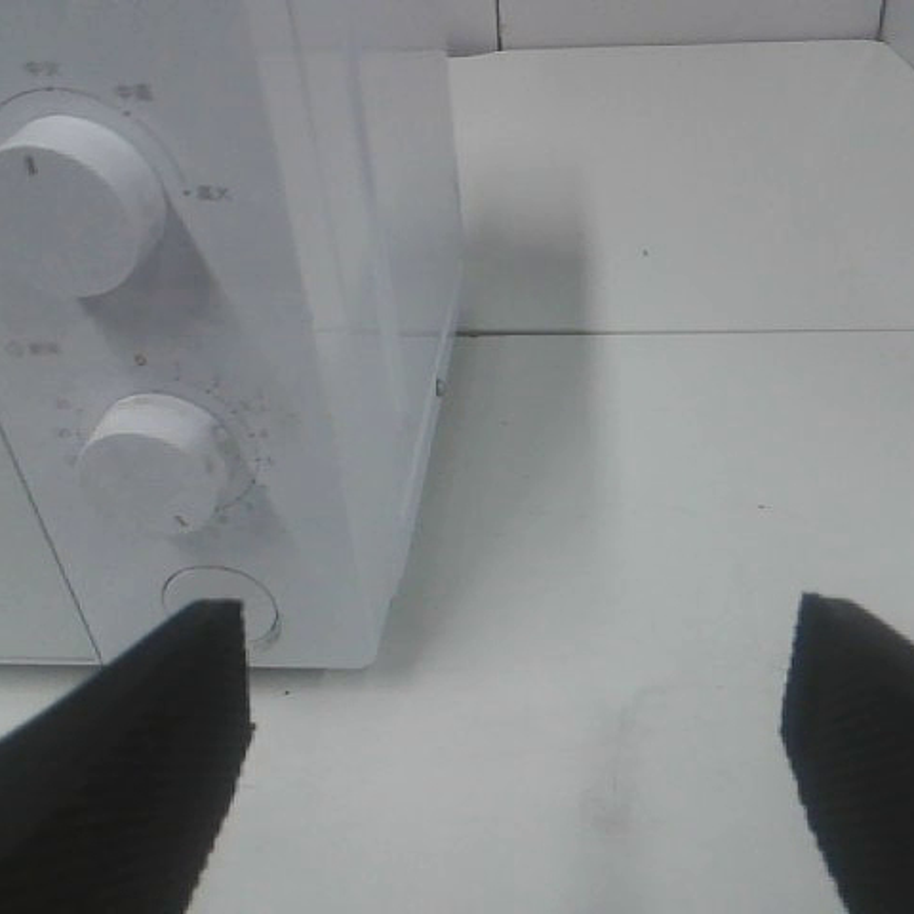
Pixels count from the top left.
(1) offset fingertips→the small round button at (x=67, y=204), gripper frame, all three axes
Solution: Left by 0.10 m, then up by 0.04 m, then forward by 0.12 m
